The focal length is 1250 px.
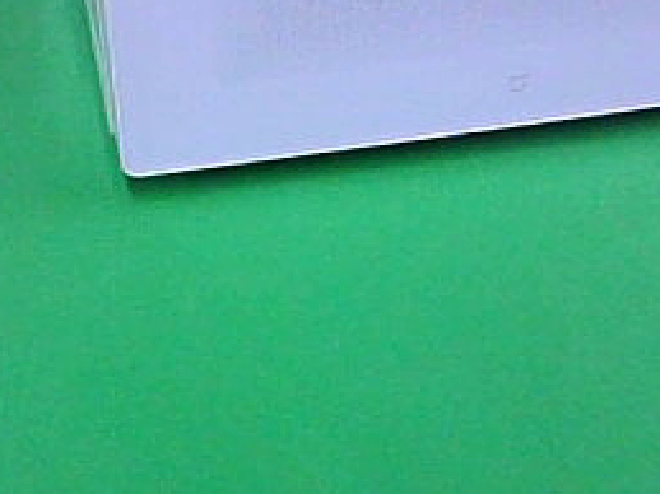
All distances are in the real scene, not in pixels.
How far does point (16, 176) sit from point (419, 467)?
0.229 metres

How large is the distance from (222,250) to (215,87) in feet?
0.225

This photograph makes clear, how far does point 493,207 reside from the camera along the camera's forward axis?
55.1 centimetres

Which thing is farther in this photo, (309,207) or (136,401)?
(309,207)

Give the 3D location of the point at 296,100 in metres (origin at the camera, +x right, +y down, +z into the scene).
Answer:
(-0.014, -0.061, 0.528)

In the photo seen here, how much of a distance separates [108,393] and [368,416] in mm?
98

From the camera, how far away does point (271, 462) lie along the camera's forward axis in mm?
453

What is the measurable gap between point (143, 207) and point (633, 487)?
0.232 meters

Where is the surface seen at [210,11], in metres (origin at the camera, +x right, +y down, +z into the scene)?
(-0.046, -0.091, 0.482)

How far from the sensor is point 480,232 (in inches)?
21.22

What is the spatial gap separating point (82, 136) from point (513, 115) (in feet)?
0.642

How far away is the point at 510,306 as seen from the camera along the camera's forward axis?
50.9cm

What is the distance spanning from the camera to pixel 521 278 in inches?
20.50

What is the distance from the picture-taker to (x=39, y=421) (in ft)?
1.513

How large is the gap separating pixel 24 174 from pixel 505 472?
25.2cm

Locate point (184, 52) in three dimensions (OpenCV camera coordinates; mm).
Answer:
(-57, -77, 493)

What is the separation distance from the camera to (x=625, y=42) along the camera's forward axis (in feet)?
1.815

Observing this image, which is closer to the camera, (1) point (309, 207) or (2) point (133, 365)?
(2) point (133, 365)

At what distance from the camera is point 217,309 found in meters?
0.504

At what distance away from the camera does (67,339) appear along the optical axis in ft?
1.607
